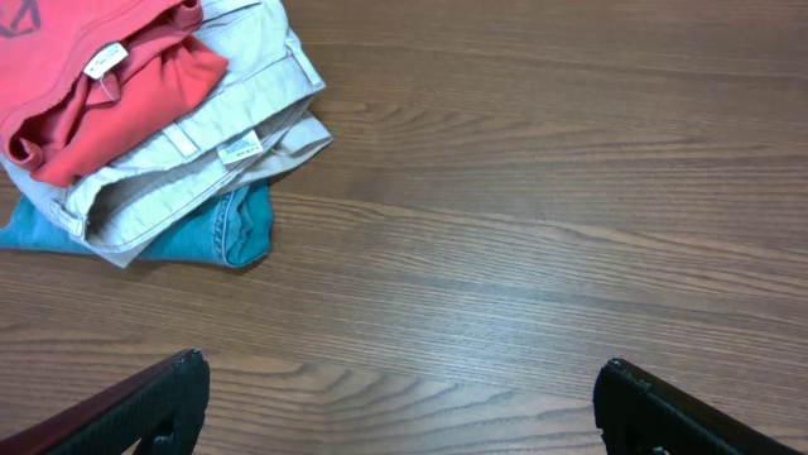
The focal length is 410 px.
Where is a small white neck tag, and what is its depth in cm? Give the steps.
Position in the image: (110, 56)
Edges: (87, 73), (122, 46)
Size in the image = √((122 − 87)² + (73 − 46)²) = 44 px
Real size ≈ 3.1 cm
Distance = focal length × real size ÷ size in the image = 410 × 3.1 ÷ 44 = 28.9 cm
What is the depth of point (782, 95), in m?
0.467
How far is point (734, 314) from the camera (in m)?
0.372
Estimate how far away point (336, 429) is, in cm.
33.8
